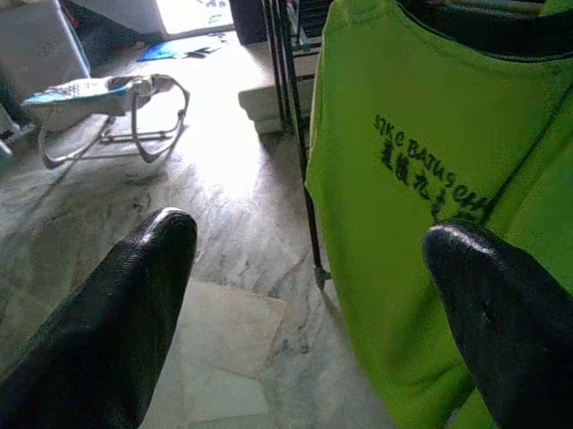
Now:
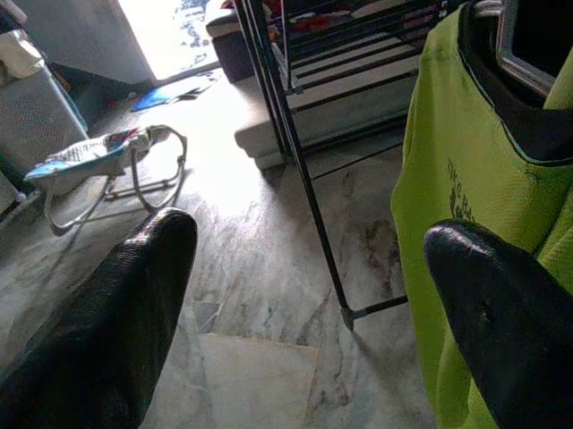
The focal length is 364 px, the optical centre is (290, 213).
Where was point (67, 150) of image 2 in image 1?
[68, 85]
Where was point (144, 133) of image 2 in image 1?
[148, 79]
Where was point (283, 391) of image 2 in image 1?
[248, 335]
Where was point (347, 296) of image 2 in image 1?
[323, 259]
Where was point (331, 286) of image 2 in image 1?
[309, 248]
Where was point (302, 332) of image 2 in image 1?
[274, 285]
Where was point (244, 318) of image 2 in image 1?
[222, 267]
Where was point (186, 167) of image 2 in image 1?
[185, 123]
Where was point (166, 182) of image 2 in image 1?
[163, 133]
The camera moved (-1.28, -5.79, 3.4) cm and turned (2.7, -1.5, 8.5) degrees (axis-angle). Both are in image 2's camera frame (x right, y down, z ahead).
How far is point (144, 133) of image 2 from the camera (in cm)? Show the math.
Match in image 1: (148, 79)
Lens distortion: small
Corrected for the turn = (148, 79) rotated by (-2.7, 1.5, -8.5) degrees = (144, 120)
Shift in y = 120 − 133 = -13 px
Pixels from centre = 120 − 213 = -93 px
Depth = (focal length × move down − pixels from centre × move ahead) / shift = (364 × (-5.79) − (-93) × 3.4) / (-13) = (-2107.56 − (-316.2)) / (-13) = -1791.36 / (-13) = 137.8 cm
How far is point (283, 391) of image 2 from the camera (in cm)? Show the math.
Match in image 1: (248, 335)
Lens distortion: small
Corrected for the turn = (248, 335) rotated by (-2.7, 1.5, -8.5) degrees = (277, 358)
Shift in y = 358 − 391 = -33 px
Pixels from centre = 358 − 213 = 145 px
Depth = (focal length × move down − pixels from centre × move ahead) / shift = (364 × (-5.79) − 145 × 3.4) / (-33) = (-2107.56 − 493) / (-33) = -2600.56 / (-33) = 78.8 cm
